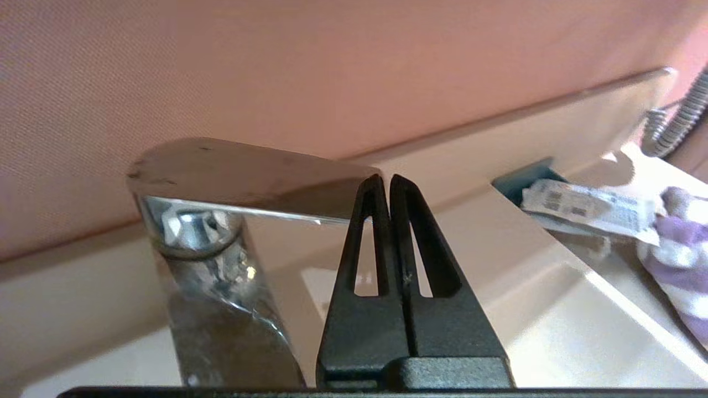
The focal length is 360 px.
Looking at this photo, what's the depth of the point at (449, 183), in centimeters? 34.7
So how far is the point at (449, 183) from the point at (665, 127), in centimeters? 32.4
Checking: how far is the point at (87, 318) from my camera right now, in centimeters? 23.4
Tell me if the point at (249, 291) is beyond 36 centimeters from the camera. No
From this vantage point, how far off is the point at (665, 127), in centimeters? 44.4
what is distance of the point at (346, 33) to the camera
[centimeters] 21.0
